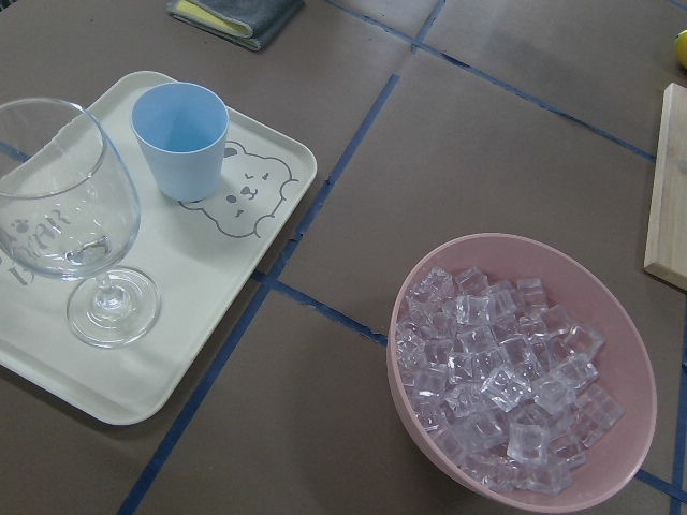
**Question:** Which sits closer to the camera, the spot at pixel (x=432, y=197) or the spot at pixel (x=634, y=359), in this frame?
**Answer:** the spot at pixel (x=634, y=359)

**Question:** Which is nearer in depth, the spot at pixel (x=150, y=271) or the spot at pixel (x=131, y=485)?
**Answer:** the spot at pixel (x=131, y=485)

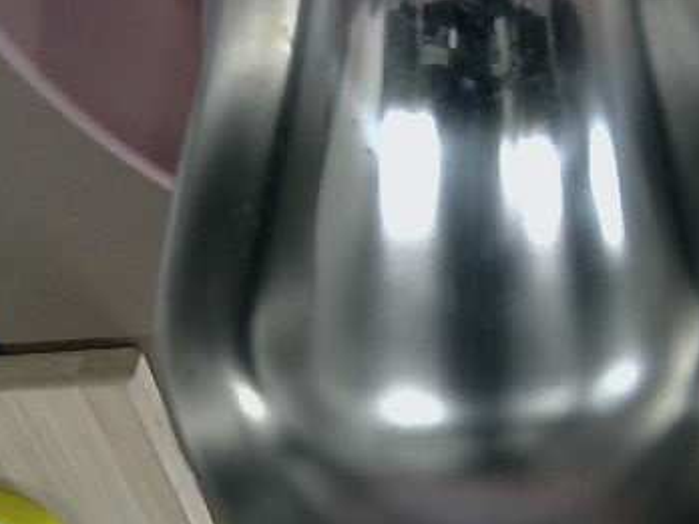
**Question:** Which is nearer in depth, the spot at pixel (x=444, y=129) or the spot at pixel (x=73, y=282)?
**Answer:** the spot at pixel (x=444, y=129)

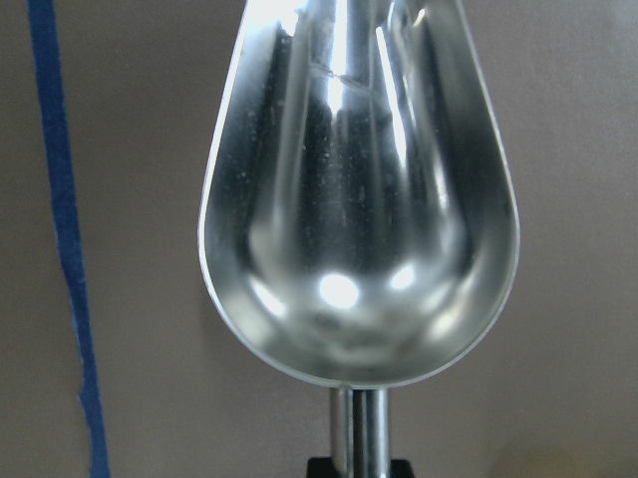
**Question:** Which is nearer in depth, the spot at pixel (x=315, y=325) or the spot at pixel (x=532, y=122)?
**Answer:** the spot at pixel (x=315, y=325)

